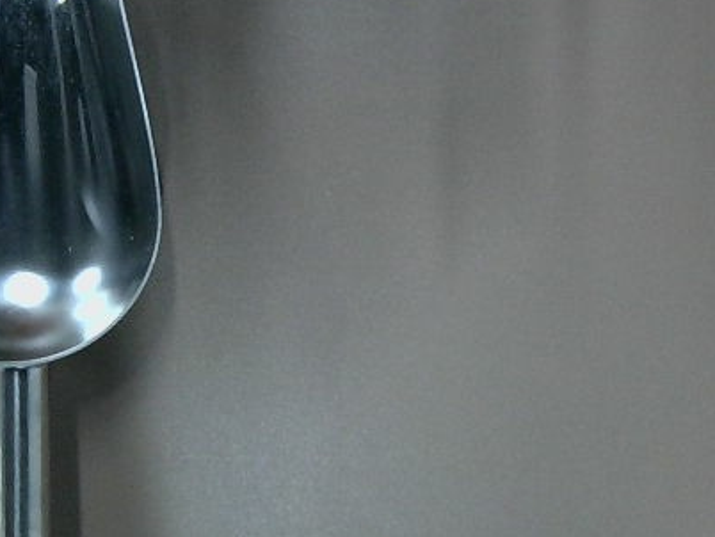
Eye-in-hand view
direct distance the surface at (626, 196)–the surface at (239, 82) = 15 cm
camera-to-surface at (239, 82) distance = 30 cm
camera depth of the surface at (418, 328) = 32 cm
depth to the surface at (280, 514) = 32 cm
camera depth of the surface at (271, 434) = 32 cm
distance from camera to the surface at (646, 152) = 32 cm
